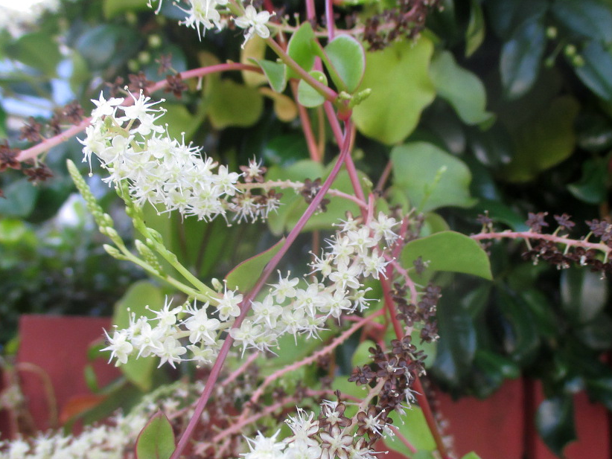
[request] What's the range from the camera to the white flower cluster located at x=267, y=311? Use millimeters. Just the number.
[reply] 227
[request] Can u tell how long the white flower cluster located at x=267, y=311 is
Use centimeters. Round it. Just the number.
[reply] 11
